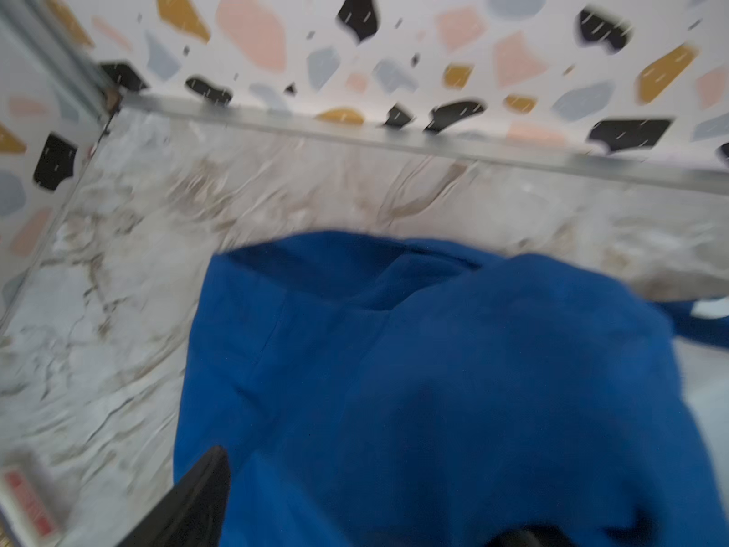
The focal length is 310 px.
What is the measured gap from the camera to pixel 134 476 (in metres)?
0.19

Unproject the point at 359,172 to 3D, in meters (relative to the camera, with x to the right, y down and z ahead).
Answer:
(-0.006, -0.083, 0.276)

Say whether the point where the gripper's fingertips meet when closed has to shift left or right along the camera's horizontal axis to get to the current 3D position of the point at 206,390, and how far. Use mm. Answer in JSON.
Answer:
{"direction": "left", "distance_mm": 103}

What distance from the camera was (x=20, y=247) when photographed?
0.28 metres

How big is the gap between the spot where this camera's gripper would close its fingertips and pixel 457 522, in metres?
0.07

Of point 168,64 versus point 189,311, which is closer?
point 189,311

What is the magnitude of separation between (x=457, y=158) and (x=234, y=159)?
0.20 metres

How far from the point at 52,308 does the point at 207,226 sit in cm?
13.7

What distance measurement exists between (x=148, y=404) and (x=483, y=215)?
0.951ft

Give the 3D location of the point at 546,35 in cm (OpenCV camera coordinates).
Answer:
(13.0, -15.9, 24.0)

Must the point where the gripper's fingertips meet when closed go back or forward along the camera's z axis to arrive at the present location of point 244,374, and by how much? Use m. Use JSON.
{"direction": "forward", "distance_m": 0.115}

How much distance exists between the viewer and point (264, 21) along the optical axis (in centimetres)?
25.3

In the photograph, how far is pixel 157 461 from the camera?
0.19 metres

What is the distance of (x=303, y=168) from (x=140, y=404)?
21.8 centimetres

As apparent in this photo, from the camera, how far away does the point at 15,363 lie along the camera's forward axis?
0.21 m

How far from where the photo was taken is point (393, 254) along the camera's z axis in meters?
0.24

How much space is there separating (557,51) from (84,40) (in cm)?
41.8

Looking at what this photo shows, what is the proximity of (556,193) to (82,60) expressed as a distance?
460 mm

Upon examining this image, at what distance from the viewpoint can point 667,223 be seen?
262mm

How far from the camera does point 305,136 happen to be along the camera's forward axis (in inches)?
11.46

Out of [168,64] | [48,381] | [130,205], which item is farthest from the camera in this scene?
[168,64]

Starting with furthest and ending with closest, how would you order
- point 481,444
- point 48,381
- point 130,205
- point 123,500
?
point 130,205 > point 48,381 > point 123,500 > point 481,444

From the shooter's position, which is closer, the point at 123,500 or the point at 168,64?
the point at 123,500

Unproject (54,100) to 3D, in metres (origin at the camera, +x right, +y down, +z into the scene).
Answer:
(-0.318, -0.166, 0.296)

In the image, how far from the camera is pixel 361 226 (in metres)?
0.26

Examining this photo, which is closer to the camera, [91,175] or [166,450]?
[166,450]

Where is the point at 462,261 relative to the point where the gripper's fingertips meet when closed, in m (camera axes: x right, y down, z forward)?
(0.080, -0.063, 0.145)
